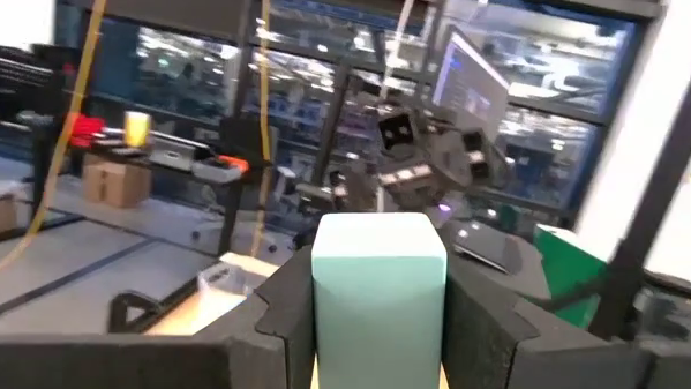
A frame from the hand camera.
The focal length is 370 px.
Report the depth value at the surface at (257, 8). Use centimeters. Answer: 344.8
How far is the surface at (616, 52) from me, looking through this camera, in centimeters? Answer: 308.2
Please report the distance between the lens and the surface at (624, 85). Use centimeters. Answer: 301.0
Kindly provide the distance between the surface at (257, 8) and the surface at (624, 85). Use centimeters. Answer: 321.2
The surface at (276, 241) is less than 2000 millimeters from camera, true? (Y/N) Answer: N
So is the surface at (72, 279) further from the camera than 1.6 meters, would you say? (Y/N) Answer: Y
